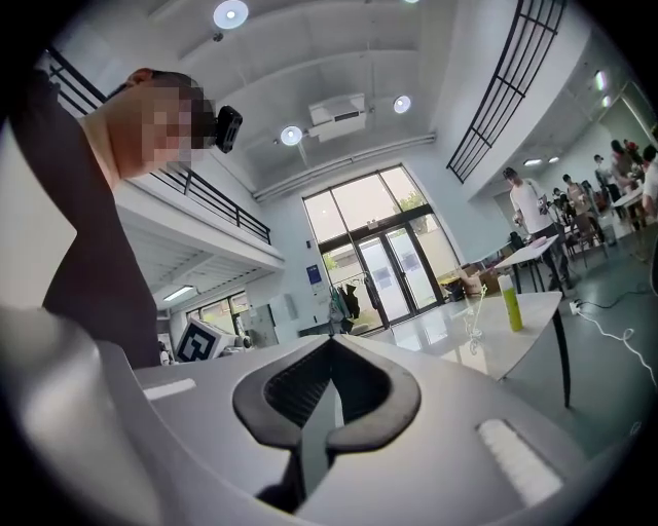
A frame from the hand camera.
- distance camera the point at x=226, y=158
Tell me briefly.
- Estimated at 2.86 meters.
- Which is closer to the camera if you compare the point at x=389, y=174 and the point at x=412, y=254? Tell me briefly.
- the point at x=412, y=254
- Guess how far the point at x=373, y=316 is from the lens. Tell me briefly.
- 3.65 meters from the camera.
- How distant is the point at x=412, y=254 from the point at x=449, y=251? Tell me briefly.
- Roughly 1.12 meters.
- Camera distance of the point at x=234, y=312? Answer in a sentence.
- The camera is 4.20 meters from the point at x=234, y=312.
